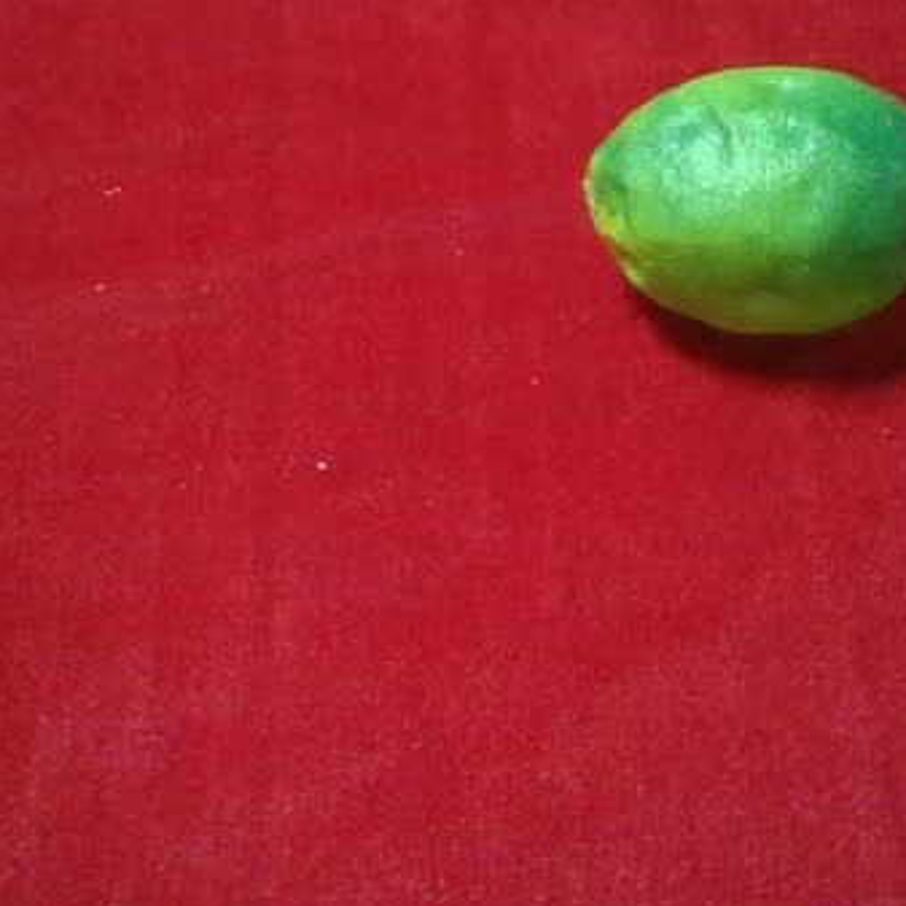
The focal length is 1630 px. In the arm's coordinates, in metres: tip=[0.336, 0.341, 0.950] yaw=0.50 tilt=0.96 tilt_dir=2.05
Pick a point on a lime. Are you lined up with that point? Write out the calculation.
Lime: at (767, 200)
Where the gripper would land, going straight down: below the image
Offset right in the image: about 0.065 m
Offset up in the image: about 0.188 m
Image right, in the arm's axes = (cos(yaw), sin(yaw)) = (cos(0.50), sin(0.50)) = (0.878, 0.479)
Image up, in the arm's axes = (-sin(yaw), cos(yaw)) = (-0.479, 0.878)
Move = offset right * image right + offset up * image up = 0.065 * (0.878, 0.479) + 0.188 * (-0.479, 0.878) = (-0.033, 0.196) m
Target = tip + move = (0.336, 0.341) + (-0.033, 0.196) = (0.303, 0.537) m
Distance to move = sqrt((-0.033)^2 + 0.196^2) = 0.199 m
Lined up (within 0.02 m)? 0.199 >= 0.02, so no
